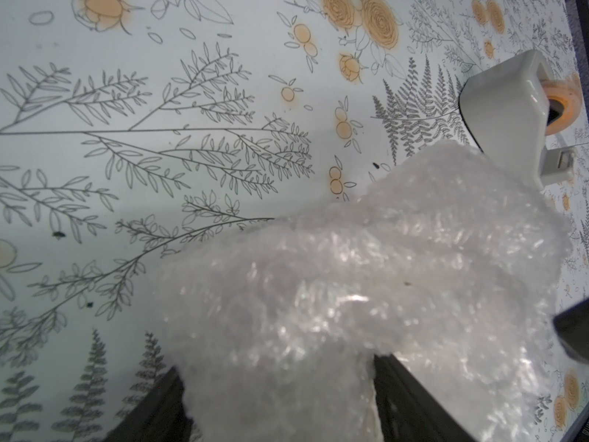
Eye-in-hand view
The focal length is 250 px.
> Fingertips to the tape roll at (563, 91), what's the distance?
About 28.5 centimetres.
